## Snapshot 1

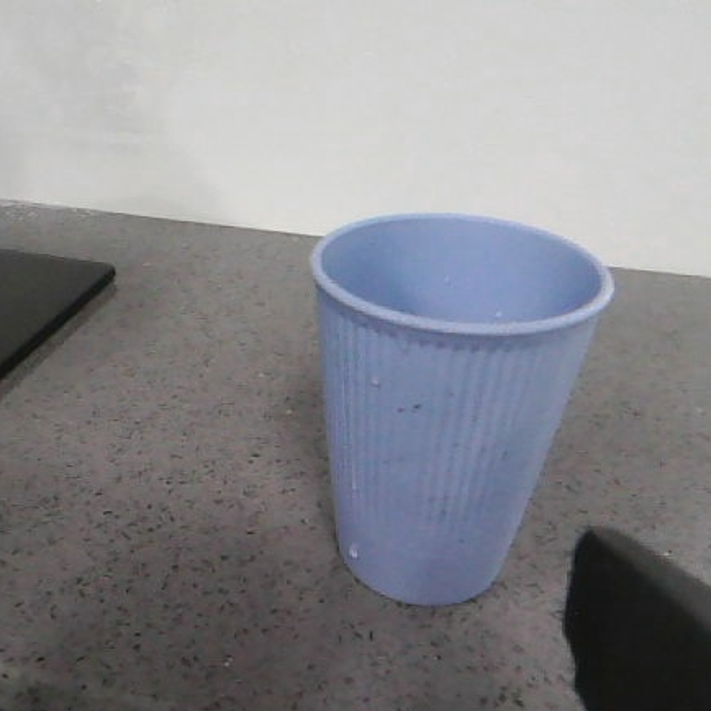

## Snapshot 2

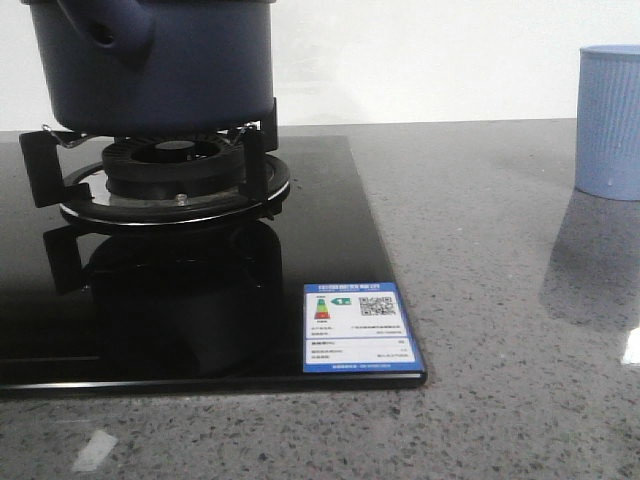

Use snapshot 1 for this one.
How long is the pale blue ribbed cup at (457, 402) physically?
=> 0.118 meters
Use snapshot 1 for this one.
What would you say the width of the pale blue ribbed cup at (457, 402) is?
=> 0.067 meters
